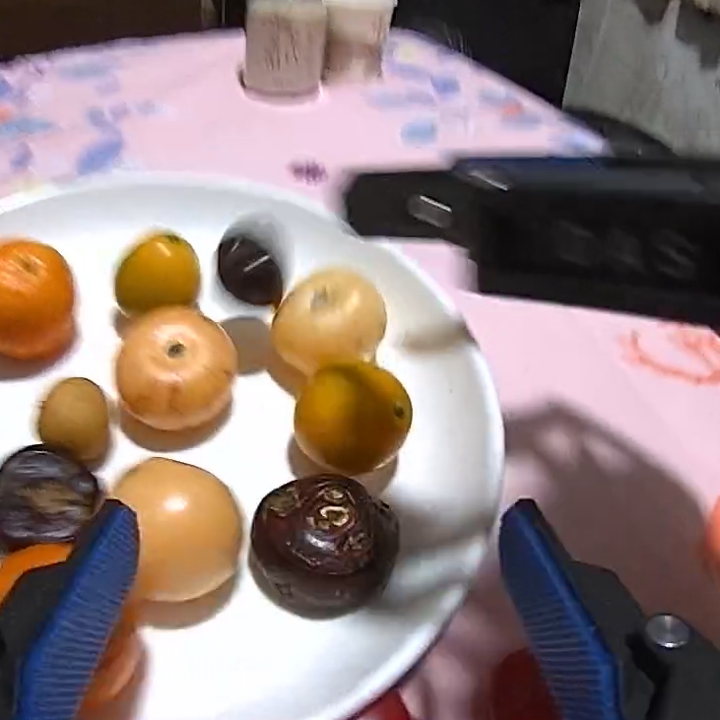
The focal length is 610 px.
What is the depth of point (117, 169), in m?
0.36
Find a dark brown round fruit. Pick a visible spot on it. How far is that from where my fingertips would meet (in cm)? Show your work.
Where the fingertips would meet: pixel (315, 514), depth ≈ 13.1 cm
Dark brown round fruit: pixel (323, 541), depth ≈ 16.1 cm
Ahead = object depth - fingertip depth = 16.1 - 13.1 = 3.0 cm
Right of the fingertips ≈ 0.2 cm
Down from the fingertips ≈ 1.6 cm
Total distance = √(ahead² + right² + down²) = √(3.0² + 0.2² + 1.6²) = 3.4 cm
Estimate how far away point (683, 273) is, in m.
0.07
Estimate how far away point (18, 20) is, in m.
0.99
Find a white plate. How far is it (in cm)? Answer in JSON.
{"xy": [235, 687], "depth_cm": 14.9}
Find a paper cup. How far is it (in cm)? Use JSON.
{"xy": [361, 7], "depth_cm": 44.1}
